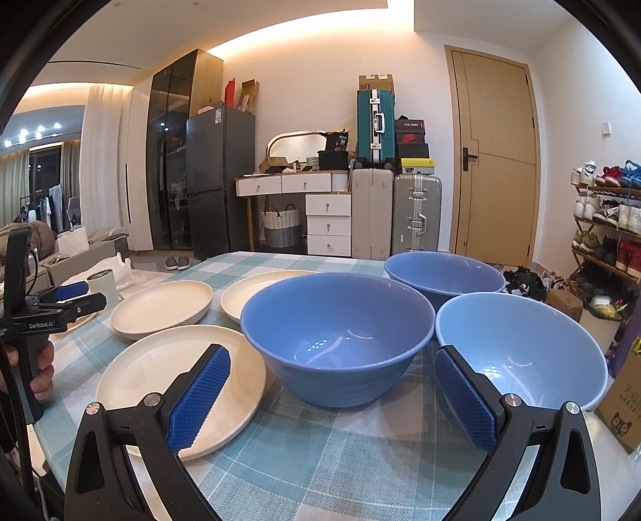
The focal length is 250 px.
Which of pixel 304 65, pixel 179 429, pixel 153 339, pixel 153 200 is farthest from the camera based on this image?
pixel 153 200

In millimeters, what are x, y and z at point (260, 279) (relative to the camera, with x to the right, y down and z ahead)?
(-115, 36, 469)

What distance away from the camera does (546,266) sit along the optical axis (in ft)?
5.56

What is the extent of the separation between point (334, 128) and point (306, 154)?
0.37 metres

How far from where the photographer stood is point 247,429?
6.67 inches

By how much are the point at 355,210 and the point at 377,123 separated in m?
0.72

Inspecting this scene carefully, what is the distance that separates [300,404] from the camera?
0.20 m

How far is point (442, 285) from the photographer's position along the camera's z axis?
1.193 feet

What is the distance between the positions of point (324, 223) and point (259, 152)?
118.7 centimetres

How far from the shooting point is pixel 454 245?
2.19 m

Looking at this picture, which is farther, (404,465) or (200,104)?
(200,104)

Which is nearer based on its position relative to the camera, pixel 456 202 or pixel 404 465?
pixel 404 465

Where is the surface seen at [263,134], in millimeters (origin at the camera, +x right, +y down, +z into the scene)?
(-607, -1334, 2344)

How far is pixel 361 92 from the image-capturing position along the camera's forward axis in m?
1.62

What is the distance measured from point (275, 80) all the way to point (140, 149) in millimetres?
1928

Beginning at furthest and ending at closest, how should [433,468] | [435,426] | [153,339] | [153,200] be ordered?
1. [153,200]
2. [153,339]
3. [435,426]
4. [433,468]

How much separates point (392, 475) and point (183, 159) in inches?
115.62

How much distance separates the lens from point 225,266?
2.001 ft

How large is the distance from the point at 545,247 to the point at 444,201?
47.27 inches

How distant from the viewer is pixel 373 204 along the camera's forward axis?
179.7 cm

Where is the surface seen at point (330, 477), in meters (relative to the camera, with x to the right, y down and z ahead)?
(0.005, 0.154, 0.128)

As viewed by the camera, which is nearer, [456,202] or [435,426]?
[435,426]

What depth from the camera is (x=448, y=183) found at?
203.3 centimetres
